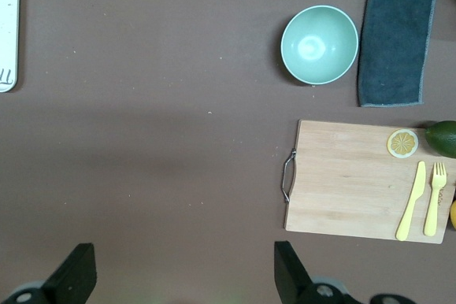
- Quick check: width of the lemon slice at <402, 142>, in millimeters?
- About 59 mm.
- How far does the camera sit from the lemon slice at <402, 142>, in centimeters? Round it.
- Approximately 59 cm.
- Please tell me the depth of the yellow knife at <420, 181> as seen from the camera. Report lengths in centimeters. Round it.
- The yellow knife at <420, 181> sits about 60 cm away.
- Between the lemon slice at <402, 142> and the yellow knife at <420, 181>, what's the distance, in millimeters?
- The distance is about 92 mm.
